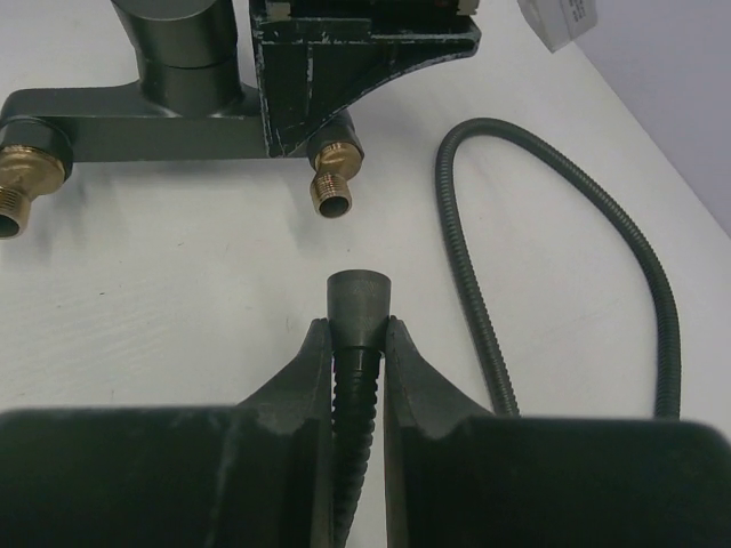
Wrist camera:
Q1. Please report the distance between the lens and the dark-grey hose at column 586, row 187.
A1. It's 15.6 in away.

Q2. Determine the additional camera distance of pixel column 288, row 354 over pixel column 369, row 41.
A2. Depth difference is 2.3 in.

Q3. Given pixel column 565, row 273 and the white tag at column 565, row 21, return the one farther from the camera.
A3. Pixel column 565, row 273 lies farther out.

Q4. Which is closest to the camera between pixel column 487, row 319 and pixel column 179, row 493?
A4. Pixel column 179, row 493 is in front.

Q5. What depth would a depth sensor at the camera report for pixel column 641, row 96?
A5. Around 19.8 in.

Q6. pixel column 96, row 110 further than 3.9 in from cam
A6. yep

